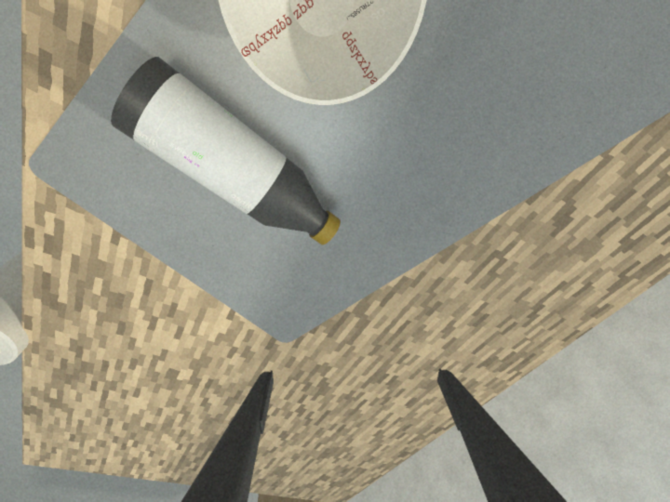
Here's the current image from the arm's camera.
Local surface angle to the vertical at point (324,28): 90 degrees
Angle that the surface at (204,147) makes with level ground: 16 degrees
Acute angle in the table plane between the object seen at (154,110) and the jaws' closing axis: 41 degrees
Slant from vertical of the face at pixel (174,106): 53 degrees
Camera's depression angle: 55 degrees
